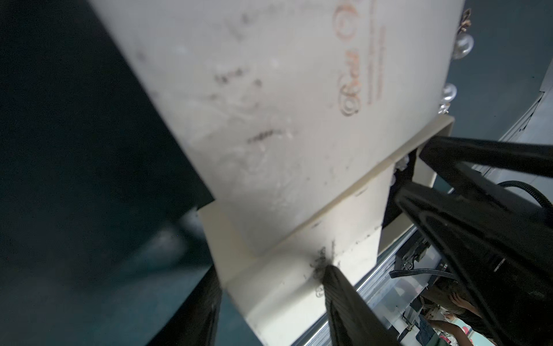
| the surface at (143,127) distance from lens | 0.063 metres |
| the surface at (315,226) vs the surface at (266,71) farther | the surface at (315,226) |
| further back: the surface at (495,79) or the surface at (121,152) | the surface at (495,79) |
